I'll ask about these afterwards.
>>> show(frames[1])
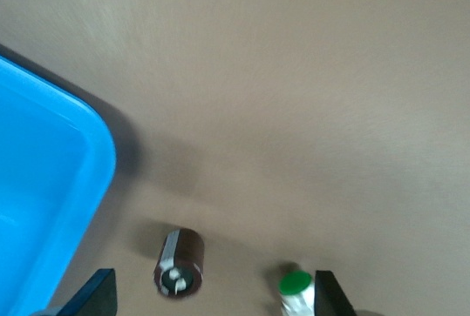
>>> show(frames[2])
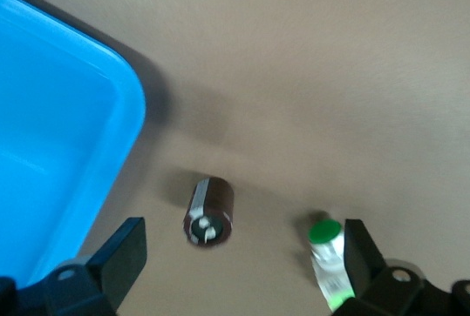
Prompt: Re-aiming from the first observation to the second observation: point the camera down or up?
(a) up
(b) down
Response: (b) down

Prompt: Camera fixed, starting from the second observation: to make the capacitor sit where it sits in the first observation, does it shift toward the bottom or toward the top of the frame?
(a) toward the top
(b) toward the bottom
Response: (b) toward the bottom

